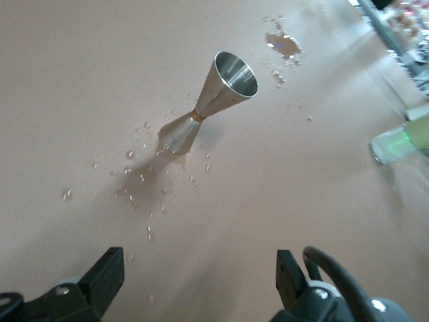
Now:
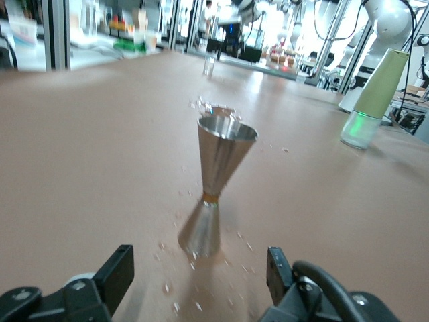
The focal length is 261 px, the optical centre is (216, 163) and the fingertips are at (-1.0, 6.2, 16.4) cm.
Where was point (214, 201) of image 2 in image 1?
[198, 121]
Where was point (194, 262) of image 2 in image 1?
[160, 150]
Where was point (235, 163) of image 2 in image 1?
[224, 105]
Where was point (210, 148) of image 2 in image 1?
[212, 82]
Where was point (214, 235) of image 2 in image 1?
[184, 143]
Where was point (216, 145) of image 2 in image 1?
[216, 83]
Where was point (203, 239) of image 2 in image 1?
[175, 141]
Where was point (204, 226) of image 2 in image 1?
[182, 133]
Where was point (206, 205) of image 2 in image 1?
[191, 120]
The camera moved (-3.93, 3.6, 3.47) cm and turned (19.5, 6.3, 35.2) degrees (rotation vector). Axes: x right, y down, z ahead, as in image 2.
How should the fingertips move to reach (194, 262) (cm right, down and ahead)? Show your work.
Same point in image 1: (160, 150)
Lens distortion: small
Corrected for the turn = (160, 150) rotated by (-19.5, -6.3, -35.2) degrees = (157, 285)
Shift in x = 157 - 194 = -37 px
Pixels from centre = 157 - 216 = -59 px
Depth = (focal length * move right - pixels from centre * move ahead) / shift = (261 * (-3.93) - (-59) * 3.47) / (-37) = (-1025.73 - (-204.73)) / (-37) = -821 / (-37) = 22.2 cm
Right of the camera = (x - centre x) * depth / focal length = (194 - 216) * 22.2 / 261 = -1.9 cm
Down from the camera = (y - centre y) * depth / focal length = (262 - 163) * 22.2 / 261 = 8.4 cm
From the fingertips = (right, down, depth) - fingertips = (-1.9, 8.4, 22.2) - (-1.0, 6.2, 16.4) = (-0.9, 2.2, 5.8) cm
Would the fingertips close on that exact spot? no
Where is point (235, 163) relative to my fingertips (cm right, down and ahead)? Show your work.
Same point in image 1: (224, 105)
Lens distortion: small
Corrected for the turn = (224, 105) rotated by (-19.5, -6.3, -35.2) degrees = (189, 204)
Shift in x = 189 - 235 = -46 px
Pixels from centre = 189 - 216 = -27 px
Depth = (focal length * move right - pixels from centre * move ahead) / shift = (261 * (-3.93) - (-27) * 3.47) / (-46) = (-1025.73 - (-93.69)) / (-46) = -932.04 / (-46) = 20.3 cm
Right of the camera = (x - centre x) * depth / focal length = (235 - 216) * 20.3 / 261 = 1.5 cm
Down from the camera = (y - centre y) * depth / focal length = (163 - 163) * 20.3 / 261 = 0.0 cm
From the fingertips = (right, down, depth) - fingertips = (1.5, 0.0, 20.3) - (-1.0, 6.2, 16.4) = (2.5, -6.2, 3.9) cm
Would the fingertips close on that exact spot? no
